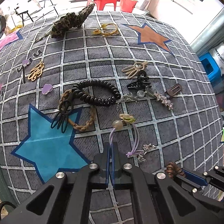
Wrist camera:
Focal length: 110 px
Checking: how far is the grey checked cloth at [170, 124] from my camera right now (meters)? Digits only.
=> 0.158
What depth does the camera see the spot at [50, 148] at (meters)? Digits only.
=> 0.119
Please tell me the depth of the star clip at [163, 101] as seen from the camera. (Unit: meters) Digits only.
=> 0.160
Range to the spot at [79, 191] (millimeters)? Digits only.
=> 45
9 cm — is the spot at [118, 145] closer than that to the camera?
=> No
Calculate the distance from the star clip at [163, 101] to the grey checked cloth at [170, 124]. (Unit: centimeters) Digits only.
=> 3.9
